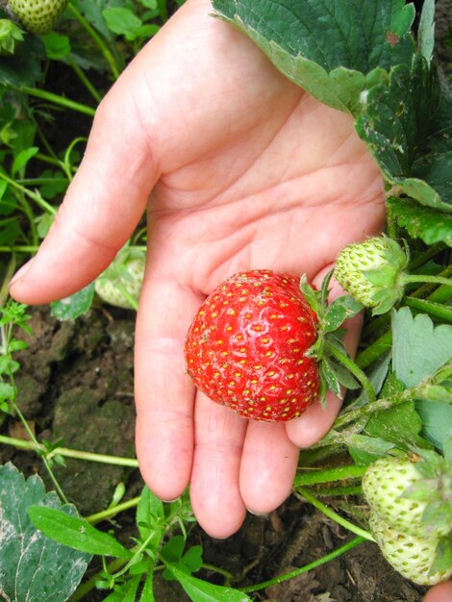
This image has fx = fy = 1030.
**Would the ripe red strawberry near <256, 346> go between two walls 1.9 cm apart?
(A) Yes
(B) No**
B

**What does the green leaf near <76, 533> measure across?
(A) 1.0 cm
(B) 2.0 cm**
A

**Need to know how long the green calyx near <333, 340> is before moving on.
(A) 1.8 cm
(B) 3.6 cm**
B

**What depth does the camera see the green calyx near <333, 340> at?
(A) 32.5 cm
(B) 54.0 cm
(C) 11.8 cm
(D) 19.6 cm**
A

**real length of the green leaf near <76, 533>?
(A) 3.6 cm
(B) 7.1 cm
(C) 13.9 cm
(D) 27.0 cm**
A

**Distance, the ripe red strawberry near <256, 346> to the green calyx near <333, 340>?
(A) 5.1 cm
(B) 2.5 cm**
B

